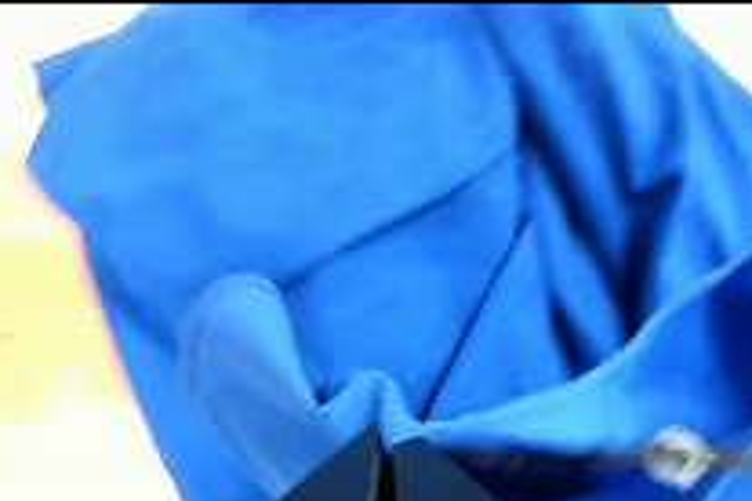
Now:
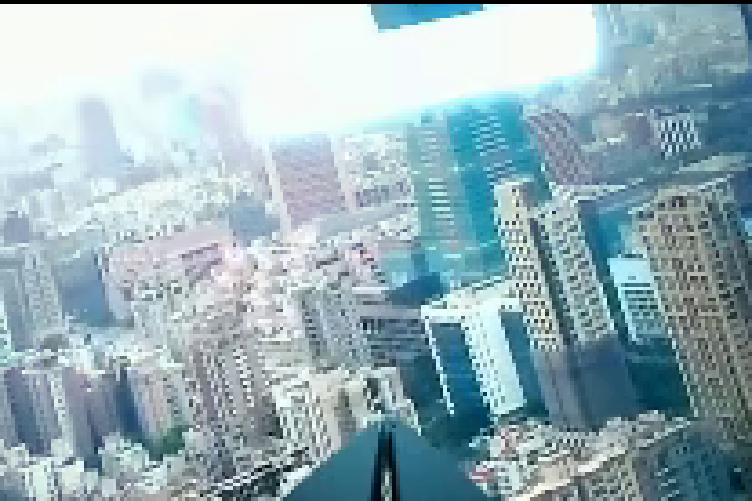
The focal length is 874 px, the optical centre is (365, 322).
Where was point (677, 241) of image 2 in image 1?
out of view
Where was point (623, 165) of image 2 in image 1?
out of view
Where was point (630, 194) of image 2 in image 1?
out of view
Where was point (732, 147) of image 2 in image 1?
out of view
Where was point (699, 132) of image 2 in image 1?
out of view
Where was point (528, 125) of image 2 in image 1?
out of view
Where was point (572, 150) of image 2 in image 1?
out of view
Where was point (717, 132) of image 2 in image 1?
out of view
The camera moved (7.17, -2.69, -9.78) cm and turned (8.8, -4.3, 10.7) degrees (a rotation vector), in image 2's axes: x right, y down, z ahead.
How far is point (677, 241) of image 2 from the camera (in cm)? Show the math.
Same point in image 1: out of view, so can't triangulate
Estimated depth ≈ 50.5 cm
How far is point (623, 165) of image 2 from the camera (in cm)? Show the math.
Same point in image 1: out of view, so can't triangulate
Estimated depth ≈ 50.5 cm
